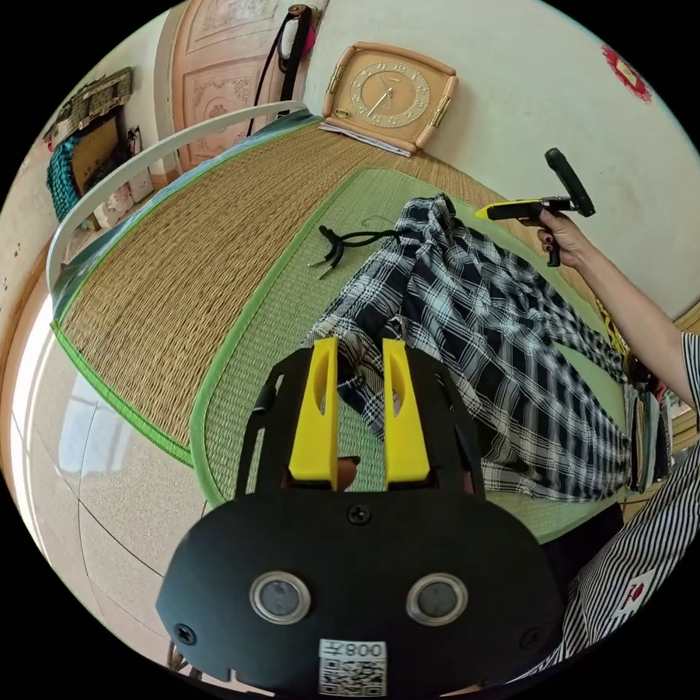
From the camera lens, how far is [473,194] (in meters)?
0.578

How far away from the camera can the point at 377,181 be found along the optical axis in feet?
1.489

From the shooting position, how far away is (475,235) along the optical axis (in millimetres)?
403

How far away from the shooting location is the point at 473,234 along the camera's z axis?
1.317ft

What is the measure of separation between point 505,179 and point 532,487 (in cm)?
108.1

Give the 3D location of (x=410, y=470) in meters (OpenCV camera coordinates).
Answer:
(0.019, 0.038, 0.062)

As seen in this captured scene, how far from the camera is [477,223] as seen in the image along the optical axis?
1.587ft

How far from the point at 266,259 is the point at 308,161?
15.57 inches

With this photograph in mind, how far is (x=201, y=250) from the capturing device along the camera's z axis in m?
0.270

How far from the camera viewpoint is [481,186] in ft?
2.148

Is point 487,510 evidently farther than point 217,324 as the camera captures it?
No

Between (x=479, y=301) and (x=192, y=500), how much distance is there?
0.484 m

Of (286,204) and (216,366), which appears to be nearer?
(216,366)

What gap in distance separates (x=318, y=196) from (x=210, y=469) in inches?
18.64

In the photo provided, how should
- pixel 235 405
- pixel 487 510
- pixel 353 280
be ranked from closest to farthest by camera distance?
pixel 487 510 < pixel 235 405 < pixel 353 280

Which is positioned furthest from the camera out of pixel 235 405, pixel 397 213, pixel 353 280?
pixel 397 213

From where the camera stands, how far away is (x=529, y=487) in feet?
0.714

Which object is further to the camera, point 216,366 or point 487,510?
point 216,366

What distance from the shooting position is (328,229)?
0.335 meters

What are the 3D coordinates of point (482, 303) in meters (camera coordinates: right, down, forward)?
(0.230, -0.082, 0.334)

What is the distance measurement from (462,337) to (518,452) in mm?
198

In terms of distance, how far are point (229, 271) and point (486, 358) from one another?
0.378 metres

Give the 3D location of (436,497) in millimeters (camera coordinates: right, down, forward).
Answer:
(23, 41, 49)
